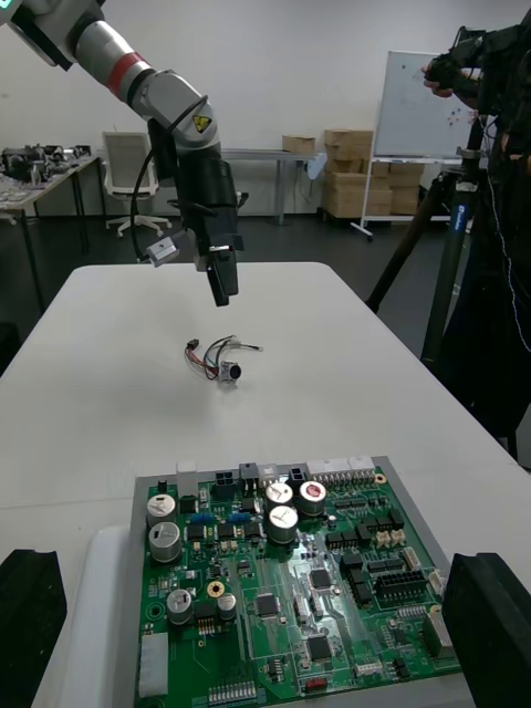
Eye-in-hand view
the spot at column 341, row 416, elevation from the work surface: 0 millimetres
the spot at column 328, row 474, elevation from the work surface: 153 millimetres
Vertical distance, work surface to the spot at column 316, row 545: 144 millimetres
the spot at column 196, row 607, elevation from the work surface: 147 millimetres
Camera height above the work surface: 373 millimetres
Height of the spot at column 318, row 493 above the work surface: 161 millimetres
